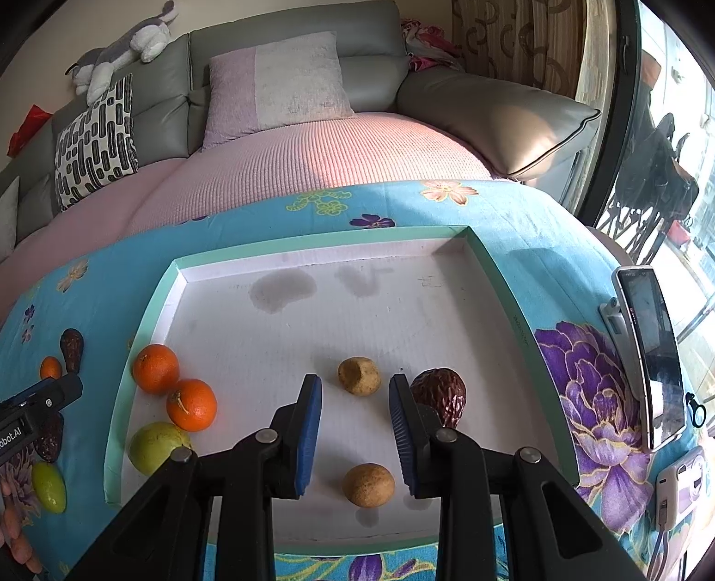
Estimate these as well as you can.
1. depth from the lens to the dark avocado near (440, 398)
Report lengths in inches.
5.4 inches or so.
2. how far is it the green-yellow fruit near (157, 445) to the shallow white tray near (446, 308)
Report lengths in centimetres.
About 22.8 centimetres, straight-line.
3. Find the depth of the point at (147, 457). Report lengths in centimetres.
It's 10.8 centimetres away.
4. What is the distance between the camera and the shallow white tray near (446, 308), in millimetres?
That's 221 millimetres.
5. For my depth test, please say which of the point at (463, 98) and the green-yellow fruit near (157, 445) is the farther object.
That's the point at (463, 98).
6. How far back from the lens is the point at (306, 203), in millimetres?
I'd say 346 millimetres.
